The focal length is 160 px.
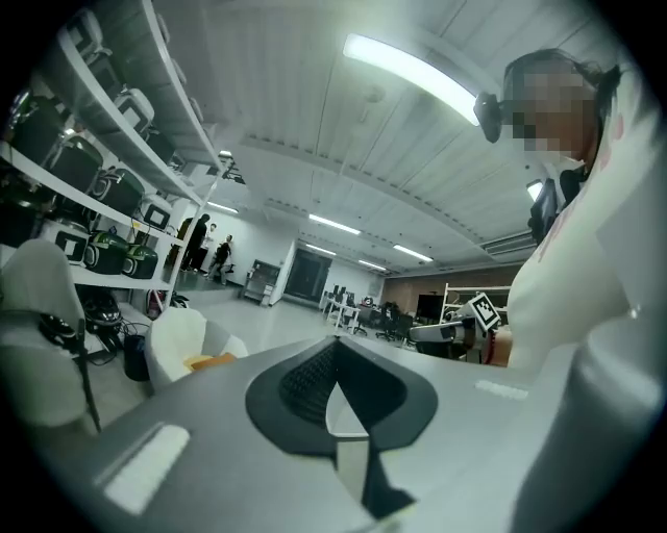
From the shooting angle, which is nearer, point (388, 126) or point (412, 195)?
point (388, 126)

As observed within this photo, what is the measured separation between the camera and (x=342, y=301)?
4475 millimetres

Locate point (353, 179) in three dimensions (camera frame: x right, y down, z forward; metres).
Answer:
(0.276, -1.237, 2.205)

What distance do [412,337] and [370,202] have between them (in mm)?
3093

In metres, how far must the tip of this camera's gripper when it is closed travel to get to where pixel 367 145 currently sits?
2.314

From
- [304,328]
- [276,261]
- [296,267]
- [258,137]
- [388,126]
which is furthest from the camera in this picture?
[296,267]

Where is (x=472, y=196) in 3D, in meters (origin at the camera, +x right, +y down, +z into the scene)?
(2.138, -1.021, 1.890)

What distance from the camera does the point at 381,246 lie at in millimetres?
4577

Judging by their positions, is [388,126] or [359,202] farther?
[359,202]

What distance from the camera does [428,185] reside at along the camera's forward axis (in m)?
2.085

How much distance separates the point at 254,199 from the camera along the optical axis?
350.5 centimetres

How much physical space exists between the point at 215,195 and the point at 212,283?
310.5cm

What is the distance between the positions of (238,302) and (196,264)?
2034 millimetres

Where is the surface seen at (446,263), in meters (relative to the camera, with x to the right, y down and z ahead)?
(3.656, 0.079, 4.562)

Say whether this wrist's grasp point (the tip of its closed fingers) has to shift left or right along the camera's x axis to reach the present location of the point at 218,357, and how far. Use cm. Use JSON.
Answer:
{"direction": "left", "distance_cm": 83.1}

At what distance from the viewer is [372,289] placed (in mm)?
5749

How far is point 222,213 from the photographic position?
15.142 feet

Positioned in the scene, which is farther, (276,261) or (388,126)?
(276,261)

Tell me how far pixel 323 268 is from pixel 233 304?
10.442 feet

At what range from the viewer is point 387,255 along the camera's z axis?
5.510m

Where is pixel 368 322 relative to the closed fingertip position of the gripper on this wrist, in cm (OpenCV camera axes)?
(114.0, 206.6, 510.6)

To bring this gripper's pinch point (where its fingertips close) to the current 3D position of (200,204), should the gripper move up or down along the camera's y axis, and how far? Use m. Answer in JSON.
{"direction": "up", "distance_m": 0.591}

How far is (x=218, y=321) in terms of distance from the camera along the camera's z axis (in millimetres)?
2364

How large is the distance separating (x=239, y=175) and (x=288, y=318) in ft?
14.774

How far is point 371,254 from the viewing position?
5914 millimetres

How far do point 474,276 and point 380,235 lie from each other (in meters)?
2.996

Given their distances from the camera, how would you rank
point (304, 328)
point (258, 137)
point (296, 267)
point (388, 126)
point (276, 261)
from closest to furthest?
point (388, 126)
point (258, 137)
point (304, 328)
point (276, 261)
point (296, 267)
